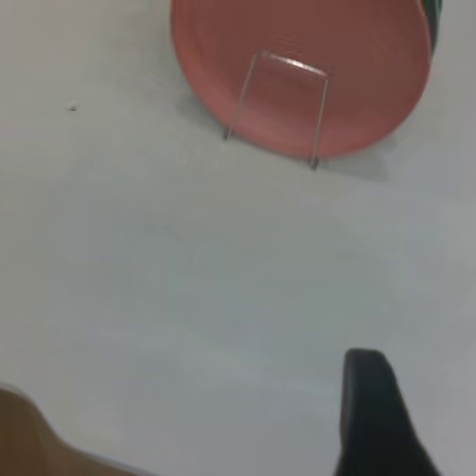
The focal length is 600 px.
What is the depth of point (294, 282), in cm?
47.9
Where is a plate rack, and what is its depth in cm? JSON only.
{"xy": [321, 113], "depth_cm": 54.0}
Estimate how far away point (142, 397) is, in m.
0.419
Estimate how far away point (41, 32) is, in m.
0.580
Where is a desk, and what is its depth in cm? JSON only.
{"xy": [171, 279], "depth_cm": 46.7}
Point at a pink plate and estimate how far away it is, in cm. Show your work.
Pixel: (358, 80)
Edges: (188, 84), (425, 84)
Size in pixels = 425 - 188 = 237 px
Real size ~ 20.2 cm
Distance = focal length * real size / size in pixels = 600 * 20.2 / 237 = 51.1 cm
